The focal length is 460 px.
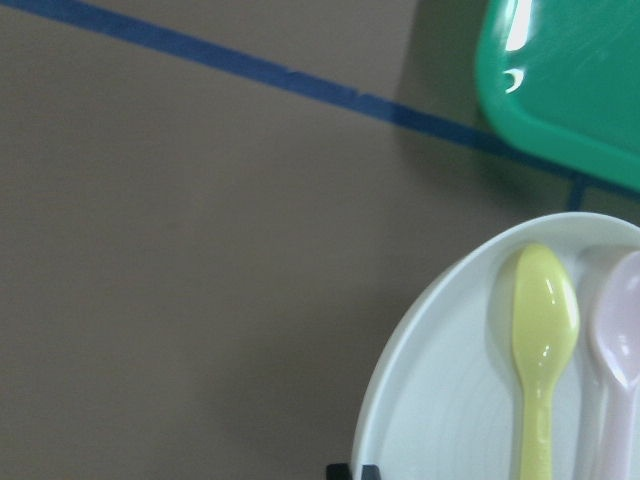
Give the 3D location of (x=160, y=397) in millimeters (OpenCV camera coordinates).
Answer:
(-70, 68, 203)

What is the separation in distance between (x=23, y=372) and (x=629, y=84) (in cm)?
33.1

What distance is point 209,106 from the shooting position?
20.0 centimetres

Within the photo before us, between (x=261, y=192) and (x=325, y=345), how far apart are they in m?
0.079

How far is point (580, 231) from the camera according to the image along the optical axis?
17.6 cm

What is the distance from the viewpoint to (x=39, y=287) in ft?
0.617

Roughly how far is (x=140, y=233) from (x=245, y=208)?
0.150ft

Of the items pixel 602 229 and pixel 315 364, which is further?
pixel 315 364

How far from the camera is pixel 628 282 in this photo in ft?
0.595

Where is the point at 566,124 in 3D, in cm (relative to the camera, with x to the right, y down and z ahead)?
(13.1, -6.2, 24.6)

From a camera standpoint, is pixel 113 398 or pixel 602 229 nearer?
pixel 602 229

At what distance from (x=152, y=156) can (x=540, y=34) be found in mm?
201

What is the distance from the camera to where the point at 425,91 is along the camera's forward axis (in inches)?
8.94

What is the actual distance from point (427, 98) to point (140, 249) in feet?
0.497

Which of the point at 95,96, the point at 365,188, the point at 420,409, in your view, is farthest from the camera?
the point at 365,188

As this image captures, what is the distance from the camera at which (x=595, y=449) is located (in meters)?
0.187

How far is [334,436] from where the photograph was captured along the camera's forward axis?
228 millimetres

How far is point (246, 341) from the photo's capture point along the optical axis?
0.697ft

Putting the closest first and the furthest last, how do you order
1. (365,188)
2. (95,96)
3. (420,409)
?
(420,409) → (95,96) → (365,188)

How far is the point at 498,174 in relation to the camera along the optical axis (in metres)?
0.242

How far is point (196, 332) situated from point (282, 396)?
0.168 feet

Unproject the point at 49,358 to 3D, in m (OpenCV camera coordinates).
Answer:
(-0.111, 0.048, 0.191)

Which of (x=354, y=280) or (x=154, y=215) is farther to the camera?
(x=354, y=280)
